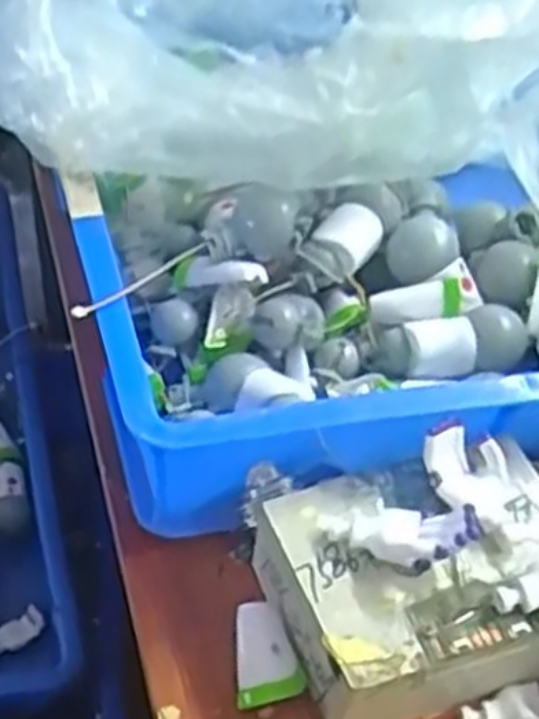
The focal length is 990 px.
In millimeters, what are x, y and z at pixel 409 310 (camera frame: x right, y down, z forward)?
(70, -23, 525)

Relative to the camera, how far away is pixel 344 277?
52.7 centimetres

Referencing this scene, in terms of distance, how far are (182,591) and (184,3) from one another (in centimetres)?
35.0

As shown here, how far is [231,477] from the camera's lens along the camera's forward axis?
1.460 feet

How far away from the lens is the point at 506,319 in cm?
52.1

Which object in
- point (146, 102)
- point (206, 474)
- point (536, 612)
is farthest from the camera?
point (146, 102)

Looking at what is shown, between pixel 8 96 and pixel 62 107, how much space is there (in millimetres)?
30

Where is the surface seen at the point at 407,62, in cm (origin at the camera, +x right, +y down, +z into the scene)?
(6.1, -13.3, 48.7)

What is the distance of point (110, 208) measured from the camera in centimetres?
56.2

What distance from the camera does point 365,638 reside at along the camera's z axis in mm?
378

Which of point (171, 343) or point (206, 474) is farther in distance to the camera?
point (171, 343)

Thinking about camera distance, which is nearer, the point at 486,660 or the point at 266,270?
the point at 486,660

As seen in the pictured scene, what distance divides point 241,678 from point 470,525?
11.3cm

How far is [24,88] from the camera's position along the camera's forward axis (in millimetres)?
495

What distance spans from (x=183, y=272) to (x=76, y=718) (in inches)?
15.48

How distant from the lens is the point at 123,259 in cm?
53.8

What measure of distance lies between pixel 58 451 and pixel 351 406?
480mm

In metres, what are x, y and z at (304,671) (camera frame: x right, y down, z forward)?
(0.015, 0.130, 0.403)

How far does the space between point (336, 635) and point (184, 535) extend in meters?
0.103

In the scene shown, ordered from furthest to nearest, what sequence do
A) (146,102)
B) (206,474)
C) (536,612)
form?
(146,102) > (206,474) > (536,612)

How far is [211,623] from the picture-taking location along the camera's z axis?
1.441 ft

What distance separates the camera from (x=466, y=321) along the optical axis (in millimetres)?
517

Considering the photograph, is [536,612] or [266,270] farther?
[266,270]
